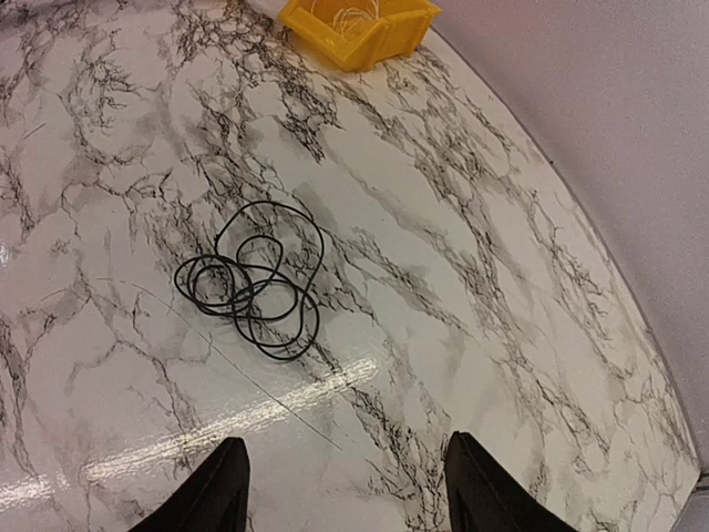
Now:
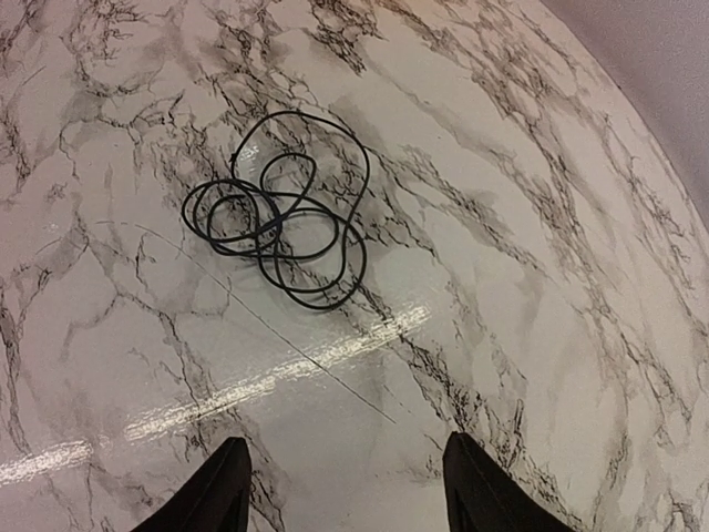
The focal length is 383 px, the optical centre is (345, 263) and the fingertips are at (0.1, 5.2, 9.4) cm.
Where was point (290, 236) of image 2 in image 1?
[259, 302]
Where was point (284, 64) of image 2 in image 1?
[256, 150]
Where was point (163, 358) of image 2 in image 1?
[156, 395]
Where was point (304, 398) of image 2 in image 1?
[269, 429]
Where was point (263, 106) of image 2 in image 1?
[238, 189]
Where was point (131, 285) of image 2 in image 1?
[128, 334]
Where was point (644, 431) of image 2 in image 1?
[561, 460]
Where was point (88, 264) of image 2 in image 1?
[90, 313]
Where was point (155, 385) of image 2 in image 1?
[149, 416]
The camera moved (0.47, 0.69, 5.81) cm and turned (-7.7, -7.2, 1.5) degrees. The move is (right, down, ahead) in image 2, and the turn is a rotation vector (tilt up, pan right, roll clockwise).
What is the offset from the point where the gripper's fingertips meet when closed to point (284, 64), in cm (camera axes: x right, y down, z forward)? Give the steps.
In image 1: (256, 150)
Lens distortion: too large to triangulate
Depth by eye ≈ 26.3 cm
Right of the camera ≈ -4.7 cm
Down from the camera ≈ -15.1 cm
Offset = (right, down, depth) − fingertips = (-4.7, -15.1, 26.3) − (0.1, 5.2, 9.4) = (-4.8, -20.3, 16.9) cm
If I closed now, would that point be between the fingertips? no
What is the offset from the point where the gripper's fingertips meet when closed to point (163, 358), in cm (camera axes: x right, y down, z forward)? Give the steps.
In image 1: (156, 395)
Lens distortion: too large to triangulate
Depth by eye ≈ 18.5 cm
Right of the camera ≈ -9.7 cm
Down from the camera ≈ 5.1 cm
Offset = (right, down, depth) − fingertips = (-9.7, 5.1, 18.5) − (0.1, 5.2, 9.4) = (-9.8, -0.1, 9.1) cm
If I closed now, would that point be between the fingertips? no
